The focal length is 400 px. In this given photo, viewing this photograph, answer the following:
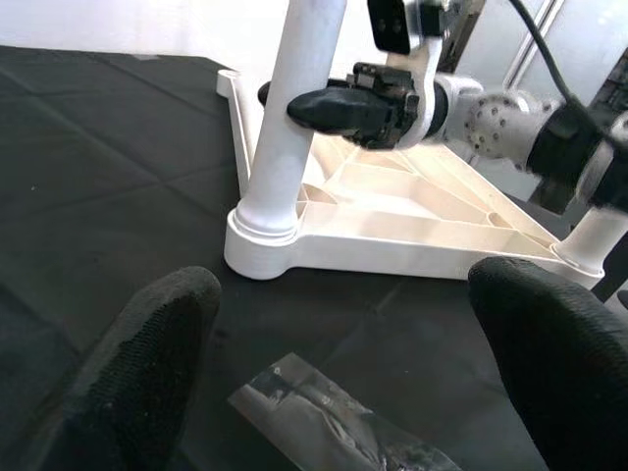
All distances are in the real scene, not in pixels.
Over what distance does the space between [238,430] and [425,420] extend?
0.115 meters

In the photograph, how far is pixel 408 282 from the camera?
0.366 m

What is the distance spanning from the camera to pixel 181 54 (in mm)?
829

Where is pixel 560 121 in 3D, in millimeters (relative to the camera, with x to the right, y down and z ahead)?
(179, -83, 295)

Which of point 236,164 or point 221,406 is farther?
point 236,164

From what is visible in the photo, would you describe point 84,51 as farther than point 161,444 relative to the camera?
Yes

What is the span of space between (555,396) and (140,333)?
0.074m

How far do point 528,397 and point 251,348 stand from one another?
0.200 m

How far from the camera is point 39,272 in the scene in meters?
0.257

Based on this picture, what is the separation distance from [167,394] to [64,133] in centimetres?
46.4

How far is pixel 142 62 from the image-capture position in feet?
2.559

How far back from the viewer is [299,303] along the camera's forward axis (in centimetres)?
30.5

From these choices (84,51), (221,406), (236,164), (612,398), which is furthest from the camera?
(84,51)

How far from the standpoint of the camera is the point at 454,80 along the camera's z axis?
35.1cm

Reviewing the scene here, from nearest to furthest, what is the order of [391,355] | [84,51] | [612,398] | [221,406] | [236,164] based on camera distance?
[612,398] → [221,406] → [391,355] → [236,164] → [84,51]

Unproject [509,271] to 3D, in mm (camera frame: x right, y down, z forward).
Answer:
(42, 8, 88)

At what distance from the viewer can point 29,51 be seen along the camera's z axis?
0.642m

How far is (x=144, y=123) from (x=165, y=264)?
0.303 meters

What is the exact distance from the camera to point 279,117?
0.256 metres

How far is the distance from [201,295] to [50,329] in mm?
192

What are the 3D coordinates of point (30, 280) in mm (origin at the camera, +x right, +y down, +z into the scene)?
(-182, 30, 250)

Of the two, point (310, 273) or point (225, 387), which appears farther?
point (310, 273)

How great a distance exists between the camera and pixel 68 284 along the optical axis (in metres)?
0.256
